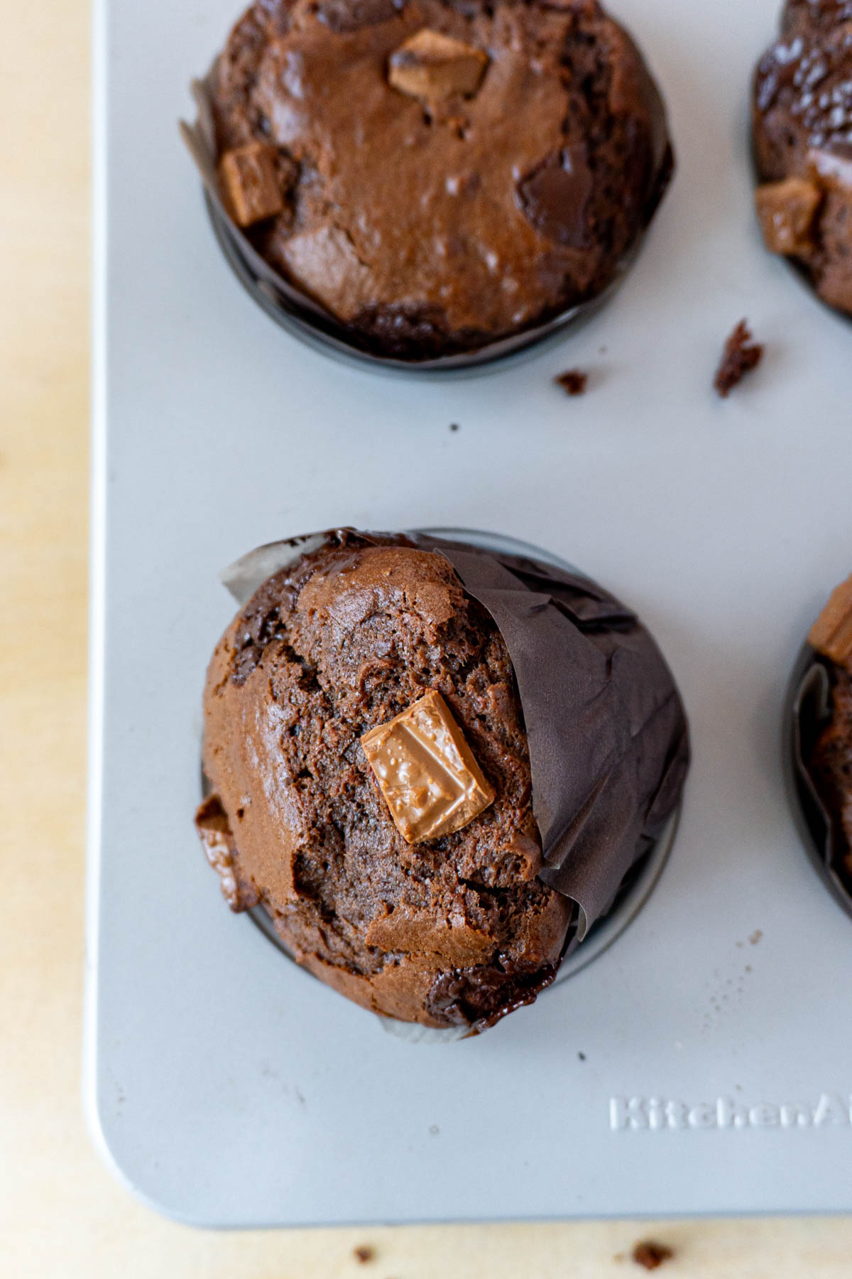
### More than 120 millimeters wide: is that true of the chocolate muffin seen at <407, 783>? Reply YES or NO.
NO

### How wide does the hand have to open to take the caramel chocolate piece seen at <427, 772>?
about 14 millimeters

